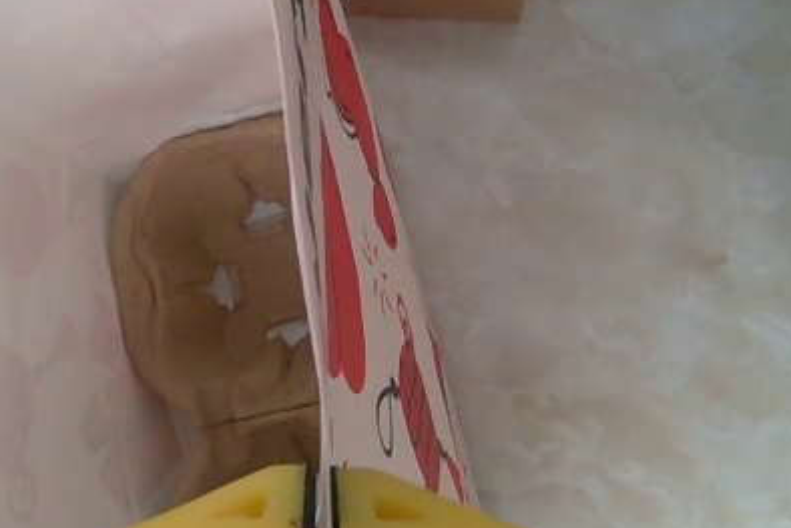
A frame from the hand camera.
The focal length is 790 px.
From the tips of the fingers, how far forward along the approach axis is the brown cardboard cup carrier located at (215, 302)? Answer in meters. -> Around 0.192 meters to go.
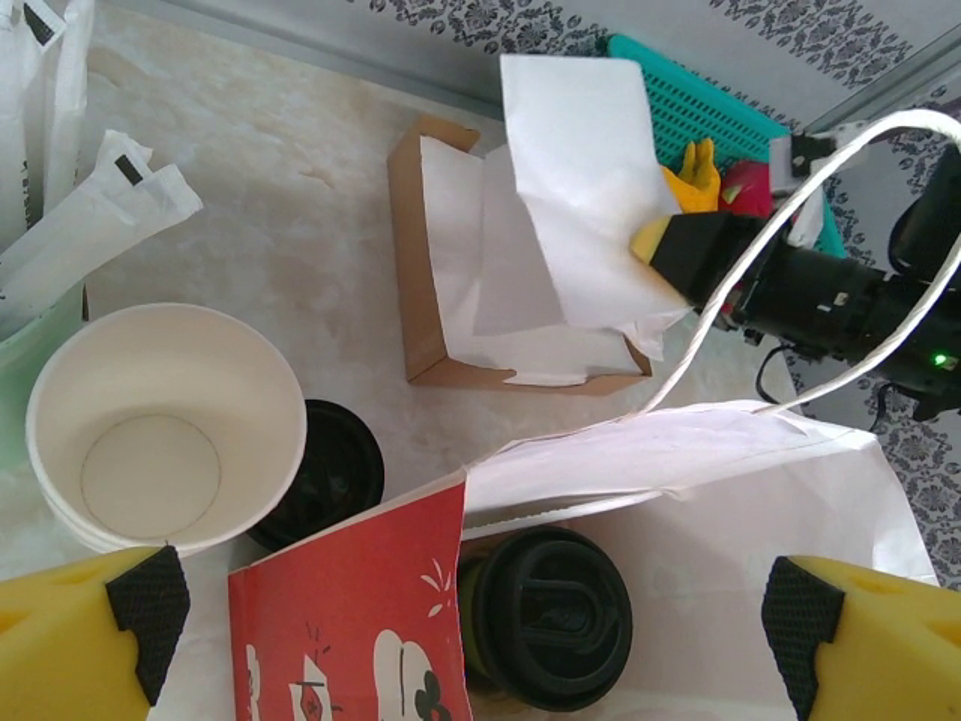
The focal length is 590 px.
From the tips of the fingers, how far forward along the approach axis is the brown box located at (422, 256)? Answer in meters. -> Around 0.356 meters to go.
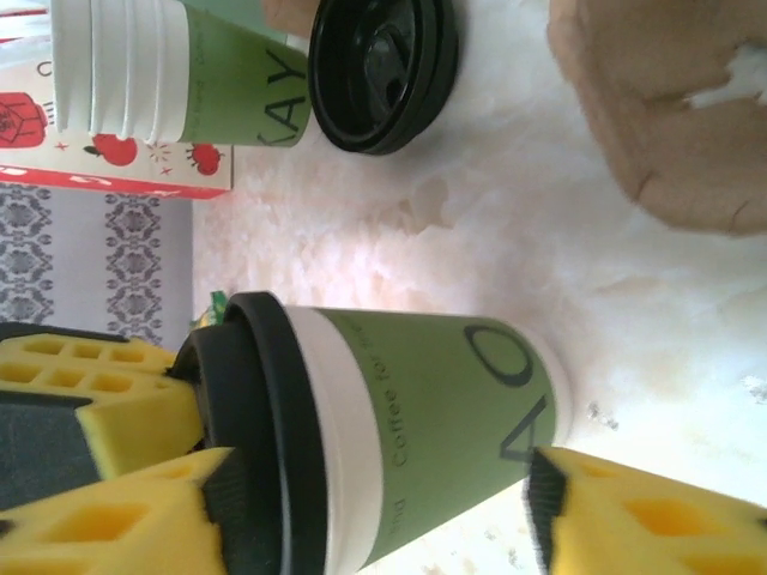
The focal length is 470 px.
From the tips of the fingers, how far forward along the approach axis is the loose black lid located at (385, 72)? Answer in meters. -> Around 0.188 meters to go.
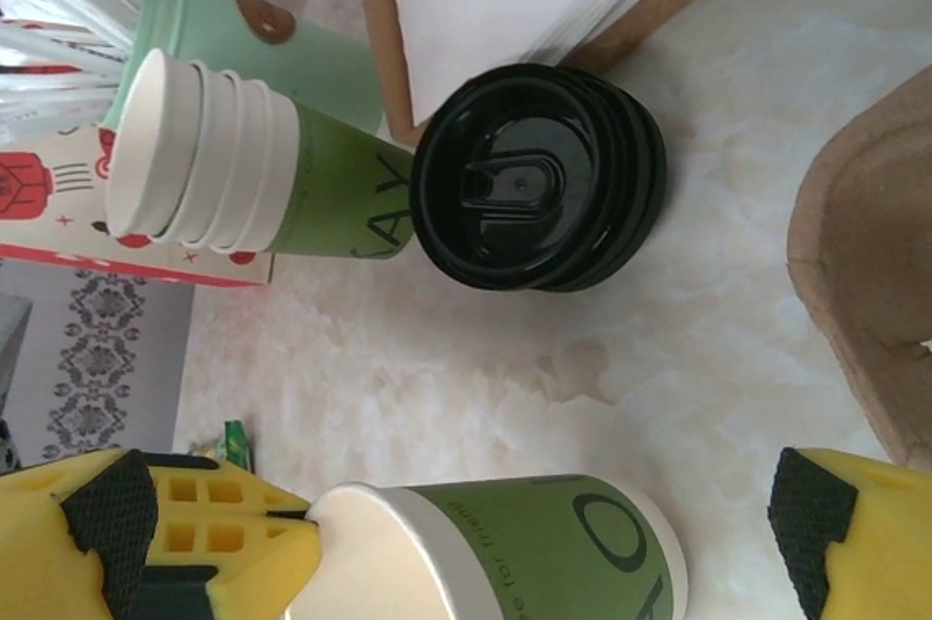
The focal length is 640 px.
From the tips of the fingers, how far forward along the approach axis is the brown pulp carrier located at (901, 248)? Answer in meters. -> Around 0.087 meters to go.
